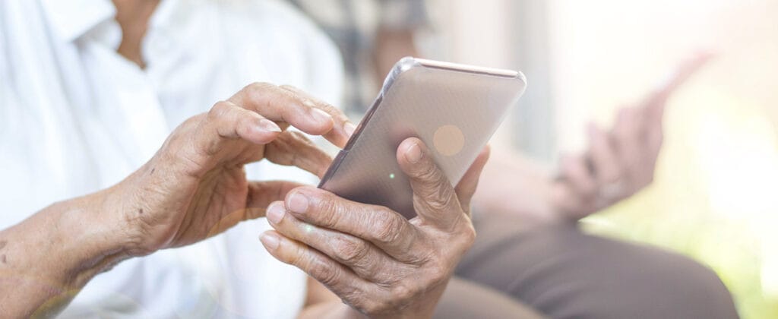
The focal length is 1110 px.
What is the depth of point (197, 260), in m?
0.821
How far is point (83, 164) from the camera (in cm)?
79.4
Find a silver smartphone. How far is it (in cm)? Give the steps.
Pixel: (426, 118)
Opposite edges: (327, 190), (518, 71)
Size in the image = √((518 - 327)² + (190 - 71)²) = 225 px
True size ≈ 13.2 cm
Distance from the camera = focal length × true size / size in the image = 1110 × 13.2 / 225 = 65.1 cm
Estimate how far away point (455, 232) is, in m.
0.696
